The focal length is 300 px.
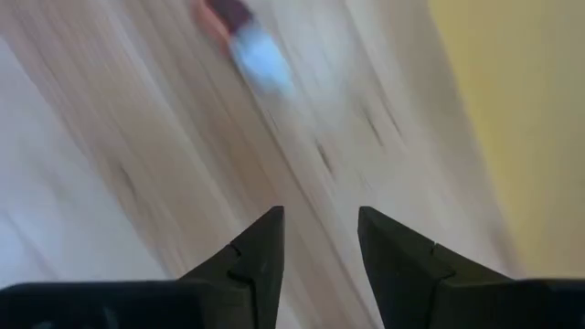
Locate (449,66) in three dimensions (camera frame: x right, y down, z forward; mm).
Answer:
(71, -46, 134)

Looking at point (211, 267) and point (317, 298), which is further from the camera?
point (317, 298)

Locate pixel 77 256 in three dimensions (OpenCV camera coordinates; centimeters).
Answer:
(-10.0, 4.2, 13.5)

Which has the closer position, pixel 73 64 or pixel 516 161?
pixel 73 64

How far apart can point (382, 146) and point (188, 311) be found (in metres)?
0.119

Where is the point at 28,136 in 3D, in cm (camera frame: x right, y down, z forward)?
(-11.2, -1.2, 12.4)

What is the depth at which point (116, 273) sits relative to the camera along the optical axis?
0.455ft

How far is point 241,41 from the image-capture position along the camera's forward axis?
12.5cm

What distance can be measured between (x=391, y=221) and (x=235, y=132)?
7.6 cm

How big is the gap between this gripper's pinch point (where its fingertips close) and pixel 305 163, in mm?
34

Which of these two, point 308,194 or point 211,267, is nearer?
point 211,267

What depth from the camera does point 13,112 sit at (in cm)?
12.2

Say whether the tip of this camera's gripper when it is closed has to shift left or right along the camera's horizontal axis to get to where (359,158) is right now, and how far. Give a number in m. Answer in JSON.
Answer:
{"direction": "right", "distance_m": 0.021}

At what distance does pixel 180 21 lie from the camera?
121mm

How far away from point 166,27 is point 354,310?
160 millimetres

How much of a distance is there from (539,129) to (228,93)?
151 millimetres

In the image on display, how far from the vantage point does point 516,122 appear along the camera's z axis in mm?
142

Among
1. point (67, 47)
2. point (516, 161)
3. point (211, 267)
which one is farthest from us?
point (516, 161)

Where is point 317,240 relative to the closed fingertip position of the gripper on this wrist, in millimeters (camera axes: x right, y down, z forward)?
(1, 18, 35)

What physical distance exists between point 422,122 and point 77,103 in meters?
0.152

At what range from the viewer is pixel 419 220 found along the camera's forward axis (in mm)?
147

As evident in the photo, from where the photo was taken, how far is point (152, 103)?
4.96 inches

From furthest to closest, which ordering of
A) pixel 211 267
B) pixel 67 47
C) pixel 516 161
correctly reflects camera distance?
1. pixel 516 161
2. pixel 67 47
3. pixel 211 267

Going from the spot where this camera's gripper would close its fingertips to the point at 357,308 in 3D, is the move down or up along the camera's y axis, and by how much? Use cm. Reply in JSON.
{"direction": "down", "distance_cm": 5.6}

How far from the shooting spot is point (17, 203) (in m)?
0.129

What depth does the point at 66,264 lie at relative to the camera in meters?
0.136
